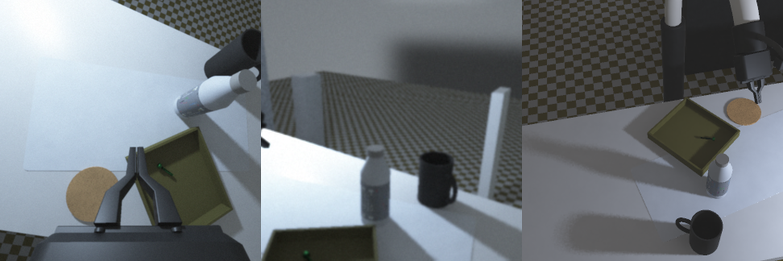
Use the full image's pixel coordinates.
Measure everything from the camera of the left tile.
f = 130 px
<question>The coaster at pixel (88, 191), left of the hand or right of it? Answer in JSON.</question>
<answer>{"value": "left"}</answer>
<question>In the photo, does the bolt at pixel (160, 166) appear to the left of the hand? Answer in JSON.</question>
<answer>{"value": false}</answer>
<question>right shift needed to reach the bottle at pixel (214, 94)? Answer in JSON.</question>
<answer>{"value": true}</answer>
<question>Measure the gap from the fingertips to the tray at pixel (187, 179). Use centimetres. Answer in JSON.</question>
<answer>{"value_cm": 23.8}</answer>
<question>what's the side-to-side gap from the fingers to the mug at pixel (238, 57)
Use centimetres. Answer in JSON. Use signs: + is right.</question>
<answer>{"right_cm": 20.1}</answer>
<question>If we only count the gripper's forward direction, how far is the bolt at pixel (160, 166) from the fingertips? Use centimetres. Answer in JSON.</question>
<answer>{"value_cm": 9.2}</answer>
